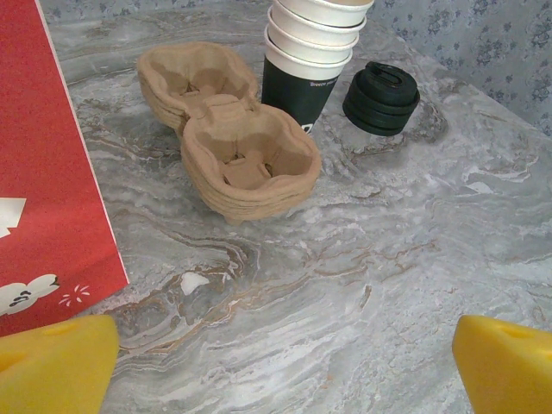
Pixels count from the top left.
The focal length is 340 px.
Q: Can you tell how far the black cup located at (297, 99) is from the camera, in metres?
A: 0.338 metres
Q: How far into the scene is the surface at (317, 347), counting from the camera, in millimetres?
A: 262 millimetres
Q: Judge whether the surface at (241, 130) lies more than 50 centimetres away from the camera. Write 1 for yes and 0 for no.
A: 0
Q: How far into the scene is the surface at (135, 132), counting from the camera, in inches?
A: 14.1 inches
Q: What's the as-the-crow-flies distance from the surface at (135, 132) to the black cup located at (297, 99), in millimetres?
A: 174 millimetres
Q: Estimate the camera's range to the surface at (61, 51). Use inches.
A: 16.3 inches
